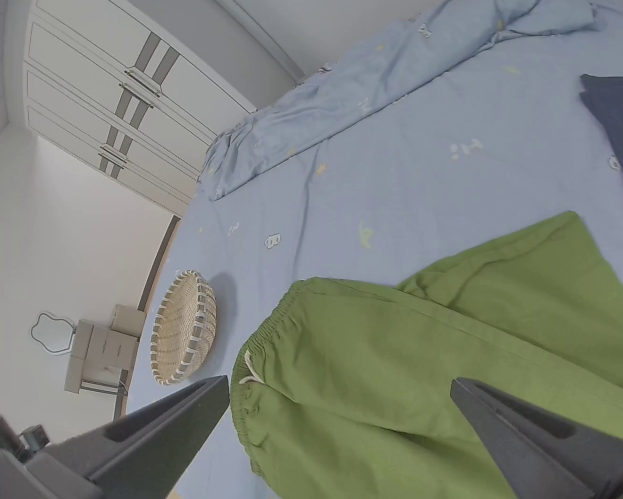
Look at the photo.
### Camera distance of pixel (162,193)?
1934 mm

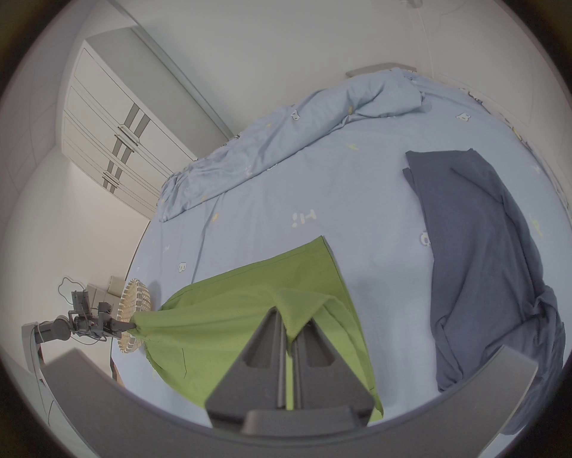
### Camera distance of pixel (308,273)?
231 mm

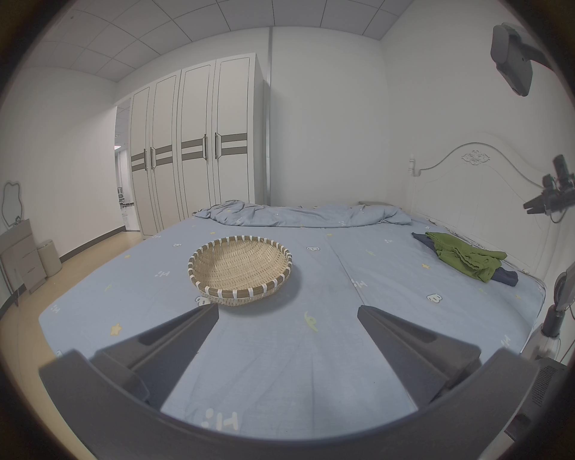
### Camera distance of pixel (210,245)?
454 mm

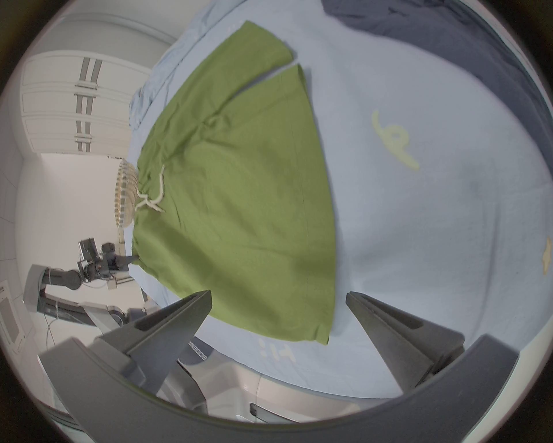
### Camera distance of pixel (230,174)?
150 mm

